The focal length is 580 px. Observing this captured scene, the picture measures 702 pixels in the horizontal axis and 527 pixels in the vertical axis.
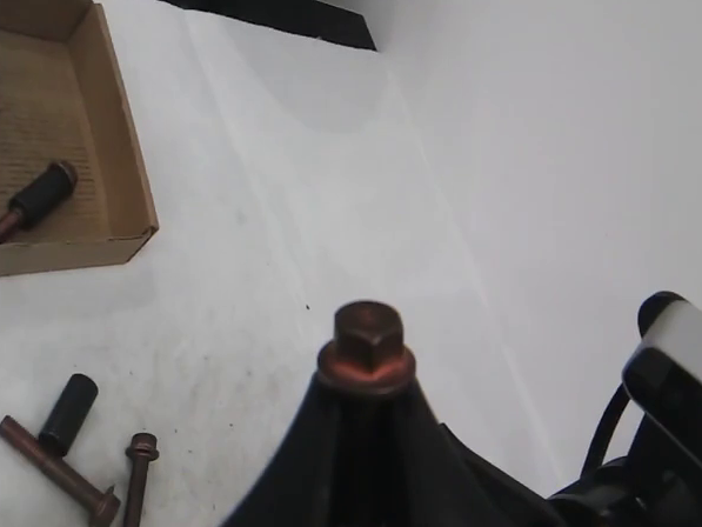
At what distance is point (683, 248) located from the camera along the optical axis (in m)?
0.495

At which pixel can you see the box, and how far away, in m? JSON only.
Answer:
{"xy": [122, 140], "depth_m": 0.362}

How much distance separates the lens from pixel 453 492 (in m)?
0.081

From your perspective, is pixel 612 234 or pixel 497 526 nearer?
pixel 497 526

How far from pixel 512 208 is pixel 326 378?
21.33 inches

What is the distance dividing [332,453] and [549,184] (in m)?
0.535

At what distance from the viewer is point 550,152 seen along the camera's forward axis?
572 mm

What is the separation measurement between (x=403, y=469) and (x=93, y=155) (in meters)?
0.353

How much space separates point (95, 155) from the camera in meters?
0.379

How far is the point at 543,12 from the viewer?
1.847 ft

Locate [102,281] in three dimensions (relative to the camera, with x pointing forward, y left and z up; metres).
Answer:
(0.352, 0.148, -0.011)

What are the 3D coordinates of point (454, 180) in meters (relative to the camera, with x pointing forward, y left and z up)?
(0.653, -0.117, 0.094)

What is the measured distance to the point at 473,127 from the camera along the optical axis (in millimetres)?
632

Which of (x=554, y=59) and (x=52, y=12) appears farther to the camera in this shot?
(x=554, y=59)

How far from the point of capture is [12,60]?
369 mm

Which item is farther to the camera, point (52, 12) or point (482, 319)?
point (482, 319)

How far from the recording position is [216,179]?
450 mm

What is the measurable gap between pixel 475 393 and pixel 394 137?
30.0 cm
